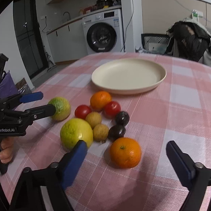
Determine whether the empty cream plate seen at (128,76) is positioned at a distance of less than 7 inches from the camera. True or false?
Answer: False.
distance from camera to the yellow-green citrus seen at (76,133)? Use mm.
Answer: 132 millimeters.
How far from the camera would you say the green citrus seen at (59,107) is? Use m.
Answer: 0.202 meters.
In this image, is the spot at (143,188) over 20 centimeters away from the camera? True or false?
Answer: False.
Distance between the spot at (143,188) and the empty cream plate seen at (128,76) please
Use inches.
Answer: 10.6 inches.
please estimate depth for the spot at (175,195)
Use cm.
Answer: 7.8 centimeters.
